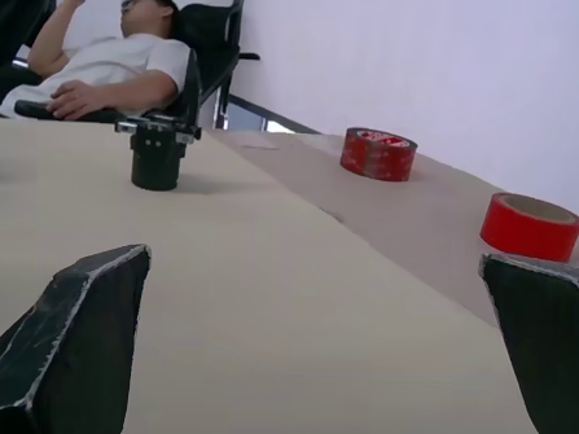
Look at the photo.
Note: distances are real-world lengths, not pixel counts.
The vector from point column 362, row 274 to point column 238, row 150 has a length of 351 mm.
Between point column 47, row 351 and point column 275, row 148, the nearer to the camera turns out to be point column 47, row 351.
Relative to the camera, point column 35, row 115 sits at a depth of 1097 mm.
